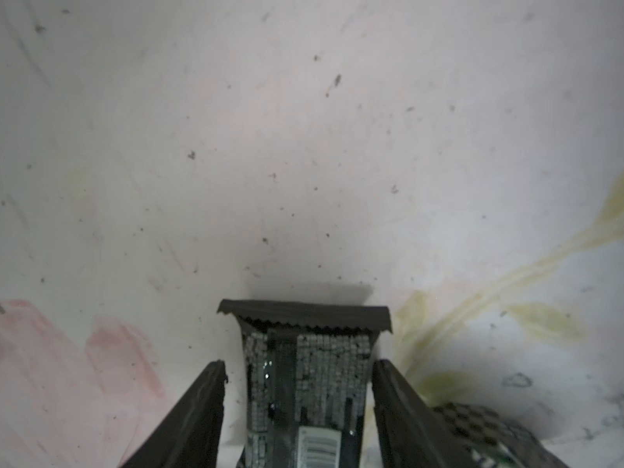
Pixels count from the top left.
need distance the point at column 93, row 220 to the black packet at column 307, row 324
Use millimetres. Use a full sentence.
The point at column 93, row 220 and the black packet at column 307, row 324 sit about 85mm from each other.
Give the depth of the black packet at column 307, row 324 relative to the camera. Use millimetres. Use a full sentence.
In this image, the depth of the black packet at column 307, row 324 is roughly 82mm.
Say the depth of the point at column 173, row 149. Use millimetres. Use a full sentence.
The point at column 173, row 149 has a depth from the camera of 84mm.
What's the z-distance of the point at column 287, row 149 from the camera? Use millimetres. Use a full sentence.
The camera's distance to the point at column 287, row 149 comes out to 83mm.
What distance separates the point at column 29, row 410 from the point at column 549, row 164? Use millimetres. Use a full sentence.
Measured point to point, the point at column 29, row 410 and the point at column 549, row 164 are 227mm apart.
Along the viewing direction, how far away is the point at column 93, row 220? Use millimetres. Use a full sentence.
The point at column 93, row 220 lies at roughly 92mm from the camera.
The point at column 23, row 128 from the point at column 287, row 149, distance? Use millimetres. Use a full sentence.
The point at column 23, row 128 and the point at column 287, row 149 are 93mm apart.
